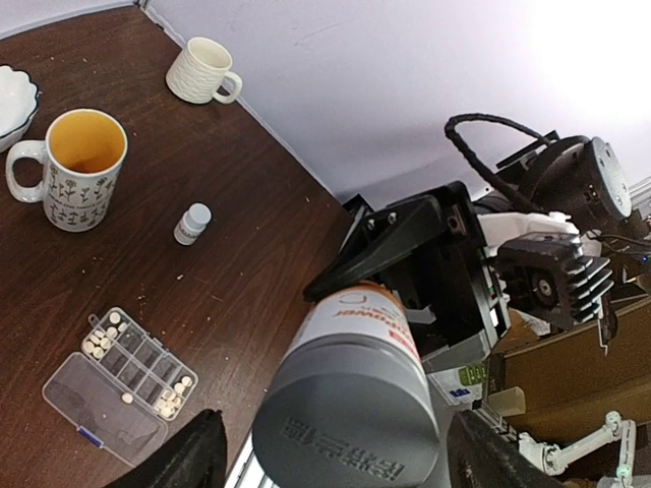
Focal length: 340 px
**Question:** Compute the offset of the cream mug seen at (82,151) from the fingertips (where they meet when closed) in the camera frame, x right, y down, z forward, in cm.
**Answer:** (-28.7, -16.9, 21.2)

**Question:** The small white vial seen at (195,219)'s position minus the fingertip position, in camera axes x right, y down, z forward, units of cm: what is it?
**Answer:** (-16.9, -9.5, 29.7)

